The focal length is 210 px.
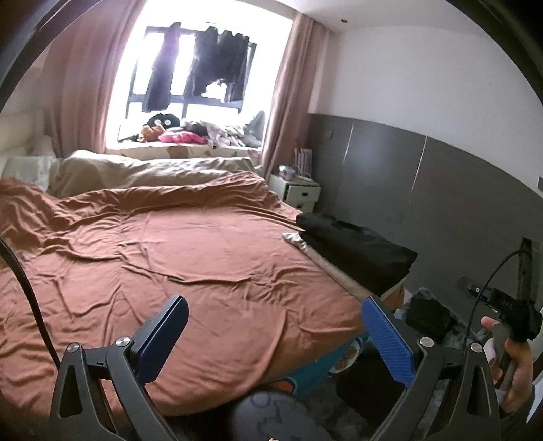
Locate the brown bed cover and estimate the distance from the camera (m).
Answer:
(170,265), 0.555 m

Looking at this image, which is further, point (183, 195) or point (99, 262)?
point (183, 195)

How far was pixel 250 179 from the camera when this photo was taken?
116.4 centimetres

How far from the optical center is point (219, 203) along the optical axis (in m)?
0.995

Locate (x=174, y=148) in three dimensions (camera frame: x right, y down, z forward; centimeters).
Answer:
(-82.8, -72.8, 151.5)

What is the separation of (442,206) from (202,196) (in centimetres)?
152.9

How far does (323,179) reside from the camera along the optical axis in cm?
193.7

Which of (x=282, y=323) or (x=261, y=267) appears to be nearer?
(x=282, y=323)

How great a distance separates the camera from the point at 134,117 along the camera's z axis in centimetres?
170.9

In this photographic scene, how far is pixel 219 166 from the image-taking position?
1.258 m

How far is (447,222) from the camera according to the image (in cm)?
107.1

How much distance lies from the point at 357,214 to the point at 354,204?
96mm

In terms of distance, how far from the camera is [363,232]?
2.446 ft

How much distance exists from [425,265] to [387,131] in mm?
1077

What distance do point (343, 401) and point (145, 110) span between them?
251.0cm

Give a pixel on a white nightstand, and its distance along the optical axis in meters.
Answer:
(300, 195), 1.854 meters

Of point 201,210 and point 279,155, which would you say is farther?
point 279,155

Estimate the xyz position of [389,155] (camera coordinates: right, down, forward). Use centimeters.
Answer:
(91.3, -62.1, 137.0)

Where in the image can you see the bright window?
[184,62]

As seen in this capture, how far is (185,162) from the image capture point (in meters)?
1.185
